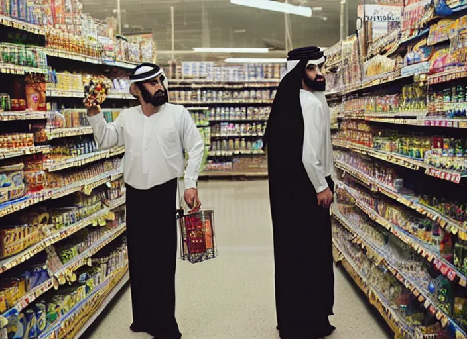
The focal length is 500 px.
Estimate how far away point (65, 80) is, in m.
3.482
